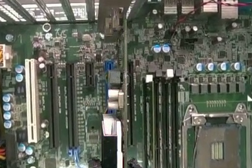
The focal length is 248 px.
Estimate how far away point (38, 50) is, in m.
0.264
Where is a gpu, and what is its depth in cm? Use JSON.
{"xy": [111, 151], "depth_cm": 13.2}
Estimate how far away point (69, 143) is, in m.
0.265
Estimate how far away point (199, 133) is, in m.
0.268
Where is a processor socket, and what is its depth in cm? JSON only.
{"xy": [217, 151], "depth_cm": 26.9}
